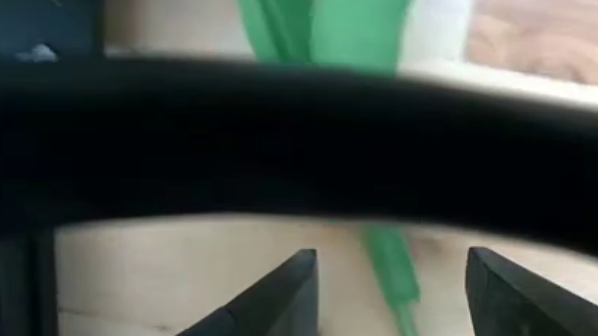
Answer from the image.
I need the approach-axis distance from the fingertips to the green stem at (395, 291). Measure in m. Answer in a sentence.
The approach-axis offset between the TCP and the green stem at (395, 291) is 0.017 metres.
